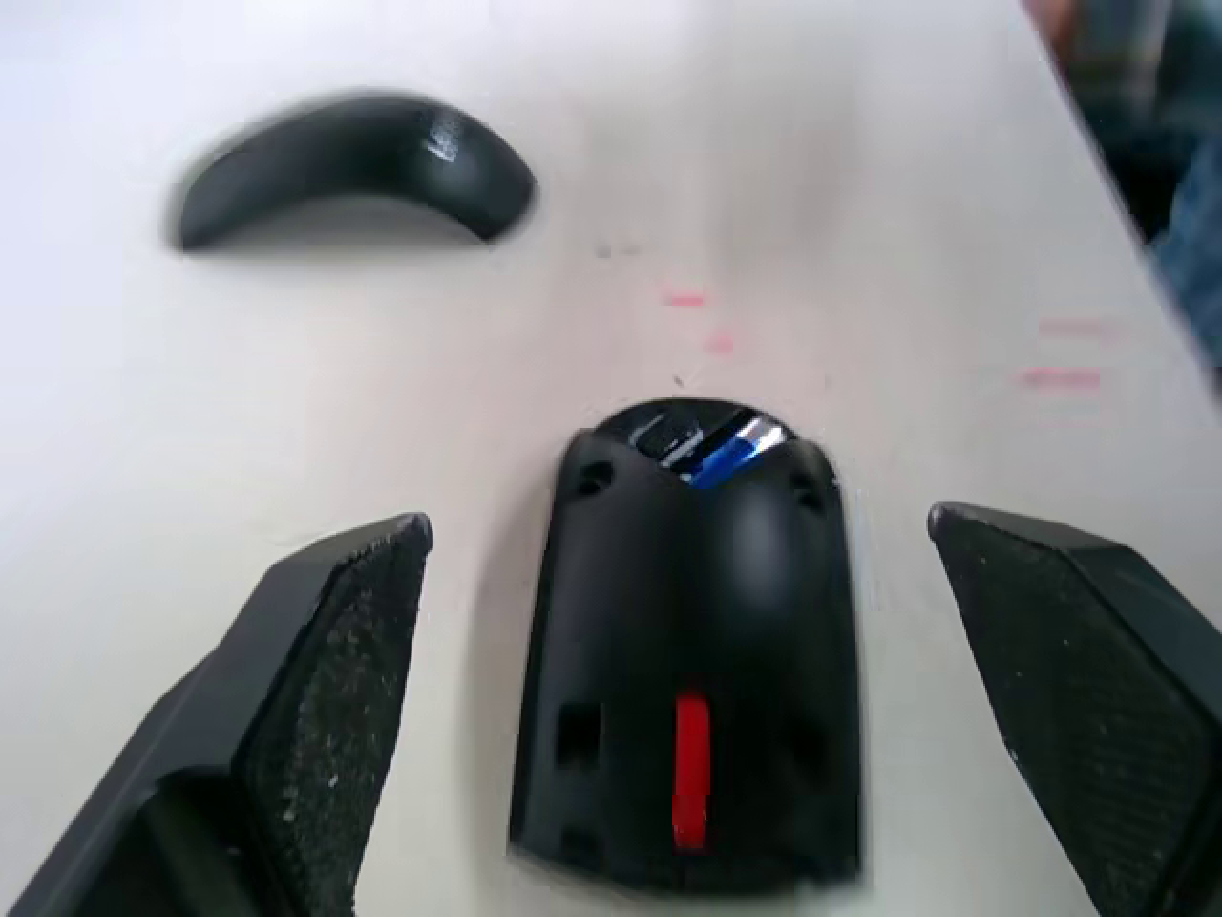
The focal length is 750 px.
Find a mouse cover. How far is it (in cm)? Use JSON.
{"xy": [690, 740], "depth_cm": 11.7}
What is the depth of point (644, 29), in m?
0.306
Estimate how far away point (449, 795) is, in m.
0.132
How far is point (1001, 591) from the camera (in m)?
0.085
